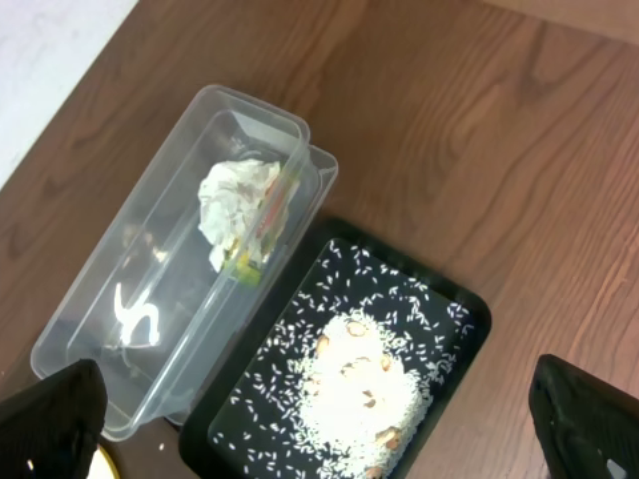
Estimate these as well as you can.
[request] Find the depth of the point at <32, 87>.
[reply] 57.2cm, roughly.
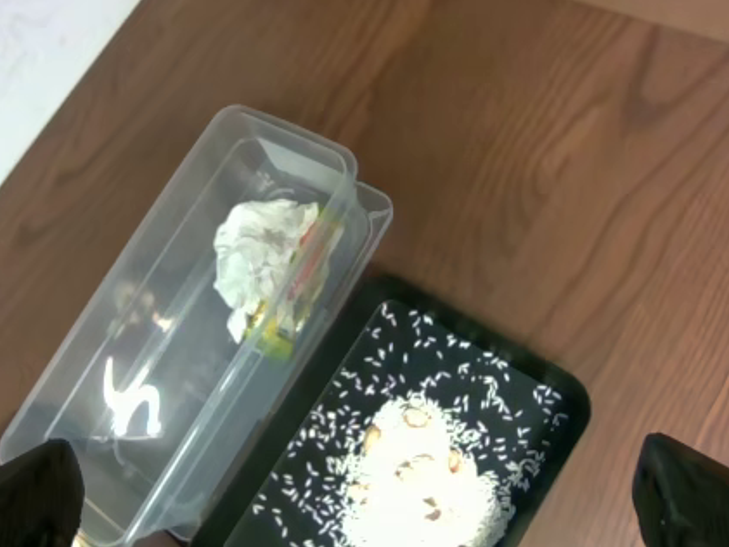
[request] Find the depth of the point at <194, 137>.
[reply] 57.5cm, roughly.
